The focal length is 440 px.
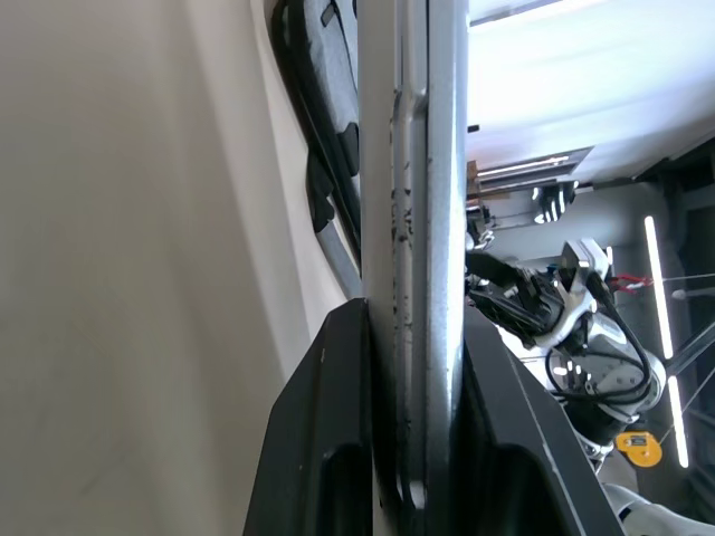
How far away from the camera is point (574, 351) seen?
0.449 metres

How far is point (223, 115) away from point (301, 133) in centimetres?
12.2

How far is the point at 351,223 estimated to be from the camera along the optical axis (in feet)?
1.261

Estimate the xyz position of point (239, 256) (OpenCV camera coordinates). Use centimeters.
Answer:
(-5.5, -0.5, 20.7)

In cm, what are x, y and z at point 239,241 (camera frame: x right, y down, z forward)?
(-5.6, -1.2, 20.9)

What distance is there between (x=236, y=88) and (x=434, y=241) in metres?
0.207

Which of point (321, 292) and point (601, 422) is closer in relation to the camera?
point (321, 292)

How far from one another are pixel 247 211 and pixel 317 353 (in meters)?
0.163

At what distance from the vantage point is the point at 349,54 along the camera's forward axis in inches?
15.33

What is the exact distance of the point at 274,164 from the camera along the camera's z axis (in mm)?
268

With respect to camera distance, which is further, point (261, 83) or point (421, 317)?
point (261, 83)

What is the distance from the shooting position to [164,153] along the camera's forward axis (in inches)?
6.65

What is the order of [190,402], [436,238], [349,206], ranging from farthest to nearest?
1. [349,206]
2. [190,402]
3. [436,238]

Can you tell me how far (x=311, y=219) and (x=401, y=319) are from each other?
26.7 cm

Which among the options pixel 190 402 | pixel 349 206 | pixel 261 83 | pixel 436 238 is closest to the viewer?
pixel 436 238

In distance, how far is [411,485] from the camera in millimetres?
64

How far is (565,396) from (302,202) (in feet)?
1.104

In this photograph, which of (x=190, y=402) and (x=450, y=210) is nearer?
(x=450, y=210)

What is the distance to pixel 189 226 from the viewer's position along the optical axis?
0.174 m

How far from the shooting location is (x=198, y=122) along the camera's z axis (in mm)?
193

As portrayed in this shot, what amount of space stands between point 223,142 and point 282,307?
9.1 centimetres

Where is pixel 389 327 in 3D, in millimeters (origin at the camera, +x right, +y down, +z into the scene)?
(5, 9, 66)

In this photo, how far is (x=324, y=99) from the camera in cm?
33.1
